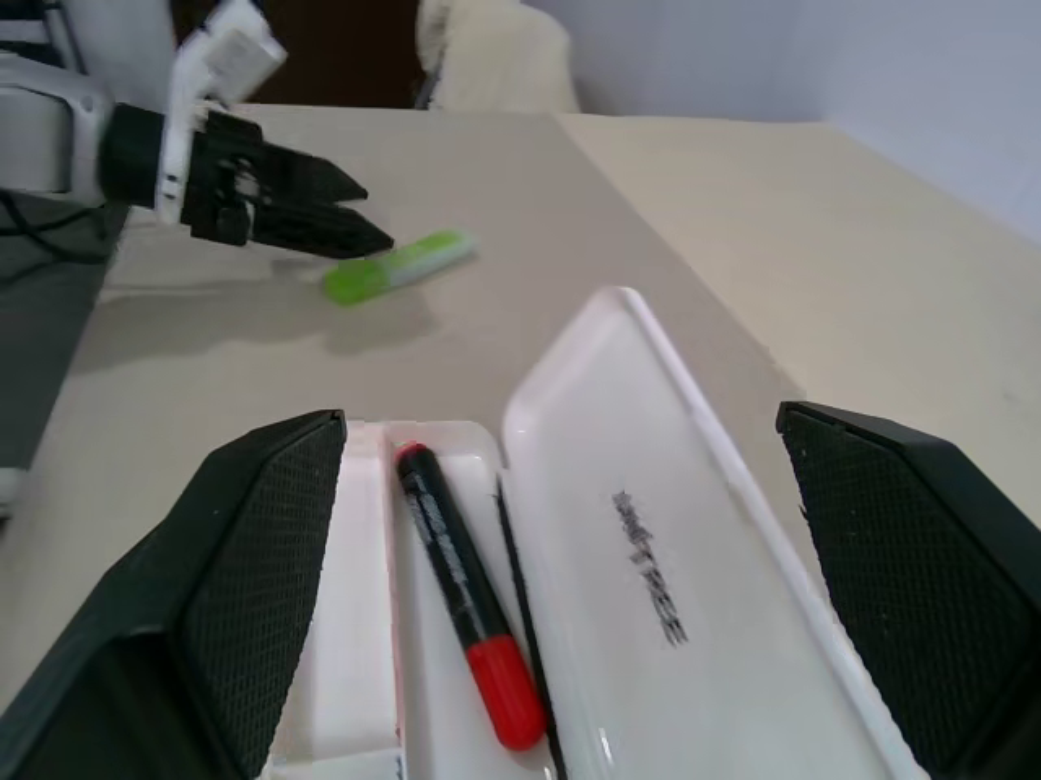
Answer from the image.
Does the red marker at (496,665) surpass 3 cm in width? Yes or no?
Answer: No
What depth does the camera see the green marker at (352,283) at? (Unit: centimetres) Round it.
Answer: It's 39 cm away.
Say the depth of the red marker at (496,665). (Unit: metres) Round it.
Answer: Looks like 0.22 m.
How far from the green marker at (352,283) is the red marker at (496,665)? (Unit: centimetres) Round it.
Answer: Close to 25 cm.
